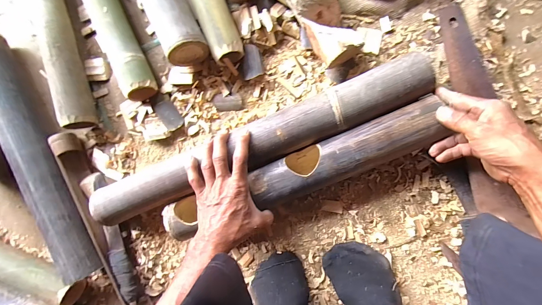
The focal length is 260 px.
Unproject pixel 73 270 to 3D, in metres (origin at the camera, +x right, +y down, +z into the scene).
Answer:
(-0.356, 0.214, 0.469)

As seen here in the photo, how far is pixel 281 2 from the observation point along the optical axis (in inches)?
18.07

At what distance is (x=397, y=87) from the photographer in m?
0.38

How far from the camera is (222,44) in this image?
43.4 cm

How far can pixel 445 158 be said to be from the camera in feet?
1.25

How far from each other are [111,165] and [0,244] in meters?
0.28

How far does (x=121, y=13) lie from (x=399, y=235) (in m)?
0.66

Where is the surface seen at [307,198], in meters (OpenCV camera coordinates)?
(0.070, 0.087, 0.476)

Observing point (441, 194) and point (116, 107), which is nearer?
point (441, 194)

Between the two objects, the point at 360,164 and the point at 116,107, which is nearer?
the point at 360,164

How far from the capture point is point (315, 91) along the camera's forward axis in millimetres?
473

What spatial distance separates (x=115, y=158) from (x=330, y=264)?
1.488 ft

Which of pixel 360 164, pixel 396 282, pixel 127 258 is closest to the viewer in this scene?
pixel 360 164

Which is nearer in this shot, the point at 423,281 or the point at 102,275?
the point at 423,281

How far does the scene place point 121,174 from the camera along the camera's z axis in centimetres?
51.1

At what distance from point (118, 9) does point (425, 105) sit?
559mm

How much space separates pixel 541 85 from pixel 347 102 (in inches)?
13.49

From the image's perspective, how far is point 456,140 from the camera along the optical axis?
38.3cm

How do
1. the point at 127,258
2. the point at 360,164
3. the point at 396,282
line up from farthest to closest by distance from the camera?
the point at 127,258, the point at 396,282, the point at 360,164

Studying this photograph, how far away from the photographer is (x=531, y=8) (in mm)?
427

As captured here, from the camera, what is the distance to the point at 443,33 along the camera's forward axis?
439 millimetres

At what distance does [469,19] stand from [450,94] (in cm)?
17.4

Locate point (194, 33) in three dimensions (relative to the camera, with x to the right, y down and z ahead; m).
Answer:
(-0.125, -0.196, 0.428)
